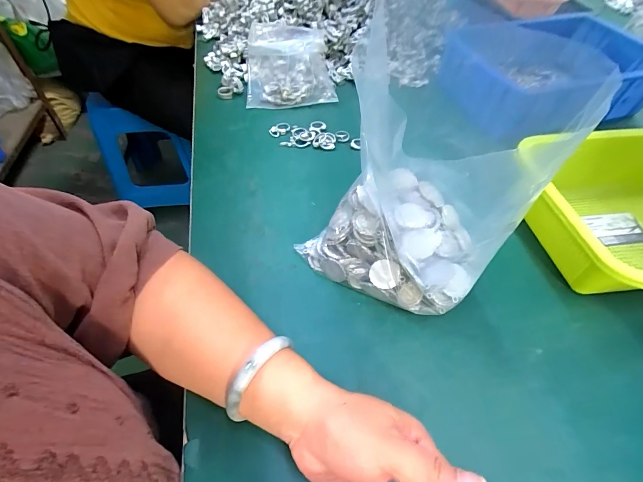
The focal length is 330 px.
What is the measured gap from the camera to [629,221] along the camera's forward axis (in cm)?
42.0

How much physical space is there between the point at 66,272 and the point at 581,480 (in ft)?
1.294

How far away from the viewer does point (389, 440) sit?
199 mm

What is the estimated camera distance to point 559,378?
309 mm

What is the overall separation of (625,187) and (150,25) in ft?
3.106

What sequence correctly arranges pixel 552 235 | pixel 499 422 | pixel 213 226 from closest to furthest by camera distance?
pixel 499 422 → pixel 552 235 → pixel 213 226

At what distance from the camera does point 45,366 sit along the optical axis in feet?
0.555

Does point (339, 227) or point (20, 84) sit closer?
point (339, 227)

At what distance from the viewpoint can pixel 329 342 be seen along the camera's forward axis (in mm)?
318

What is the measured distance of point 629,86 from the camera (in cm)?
51.0

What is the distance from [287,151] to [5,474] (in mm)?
418

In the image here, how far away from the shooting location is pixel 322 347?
315mm

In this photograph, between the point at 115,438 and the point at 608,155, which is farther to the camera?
the point at 608,155

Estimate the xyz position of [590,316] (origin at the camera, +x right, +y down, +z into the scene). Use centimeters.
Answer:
(26.7, 7.5, 35.0)

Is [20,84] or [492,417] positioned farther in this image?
[20,84]

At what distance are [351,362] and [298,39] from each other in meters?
0.475

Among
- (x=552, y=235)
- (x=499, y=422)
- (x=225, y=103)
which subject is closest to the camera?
(x=499, y=422)

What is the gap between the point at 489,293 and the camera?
1.171 feet

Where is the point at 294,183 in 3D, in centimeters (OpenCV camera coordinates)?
(-3.7, -7.5, 43.9)

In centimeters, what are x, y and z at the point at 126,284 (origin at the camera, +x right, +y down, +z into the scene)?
(-14.4, 3.2, 23.9)

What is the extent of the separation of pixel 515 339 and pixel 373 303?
0.137m

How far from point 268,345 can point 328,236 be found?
0.454 ft

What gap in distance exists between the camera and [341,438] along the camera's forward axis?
0.660 feet
